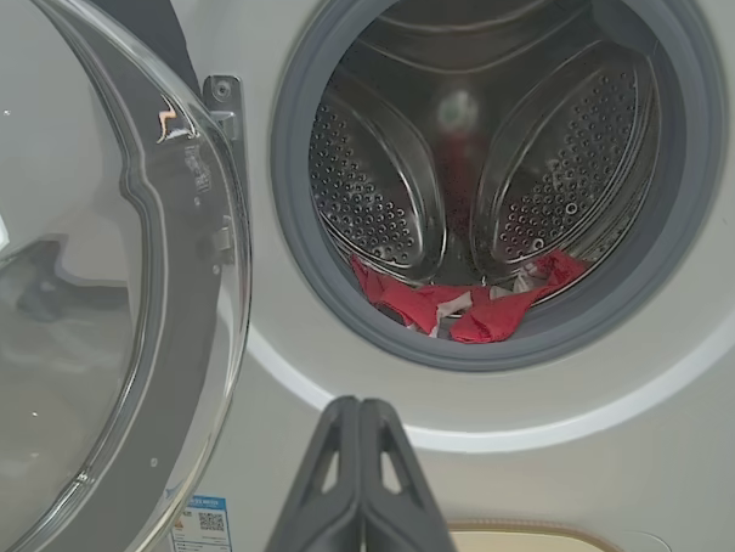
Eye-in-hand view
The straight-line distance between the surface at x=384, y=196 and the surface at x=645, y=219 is 15.5 in.
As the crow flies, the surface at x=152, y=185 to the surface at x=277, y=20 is 7.3 in.
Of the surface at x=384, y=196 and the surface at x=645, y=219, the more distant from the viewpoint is the surface at x=384, y=196.
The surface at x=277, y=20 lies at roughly 15.3 in from the camera.
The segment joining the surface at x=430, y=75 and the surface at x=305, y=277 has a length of 14.3 in.
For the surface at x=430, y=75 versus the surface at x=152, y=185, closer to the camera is the surface at x=152, y=185.
